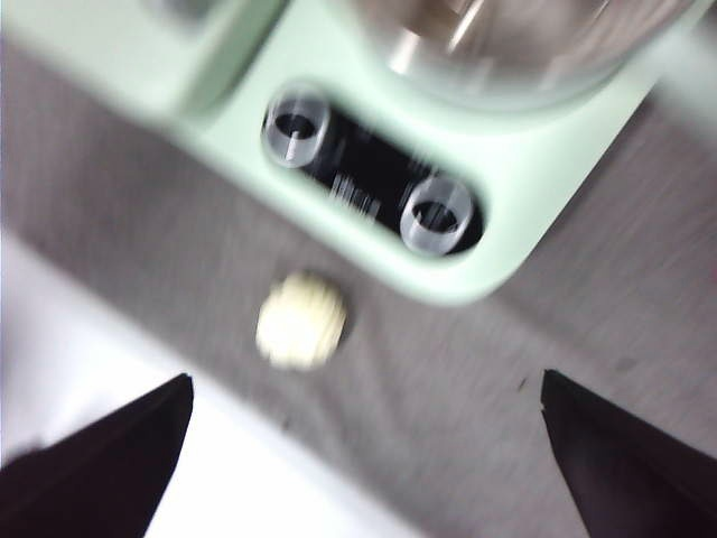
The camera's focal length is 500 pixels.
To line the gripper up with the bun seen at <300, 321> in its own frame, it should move 0.042 meters left and 0.073 meters down.
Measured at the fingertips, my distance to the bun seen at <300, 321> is 0.196 meters.
